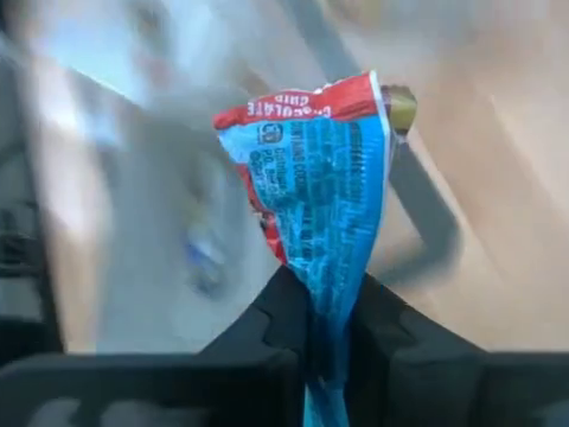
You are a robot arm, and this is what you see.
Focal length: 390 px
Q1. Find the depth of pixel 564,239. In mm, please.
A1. Pixel 564,239 sits about 229 mm away.

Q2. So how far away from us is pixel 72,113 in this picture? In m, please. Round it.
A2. 0.51 m.

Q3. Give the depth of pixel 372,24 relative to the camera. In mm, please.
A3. I'd estimate 314 mm.

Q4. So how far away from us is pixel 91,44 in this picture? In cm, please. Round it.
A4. Depth: 42 cm.

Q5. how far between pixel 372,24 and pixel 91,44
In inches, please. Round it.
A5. About 12 in, straight-line.

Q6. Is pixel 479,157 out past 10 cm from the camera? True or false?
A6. true

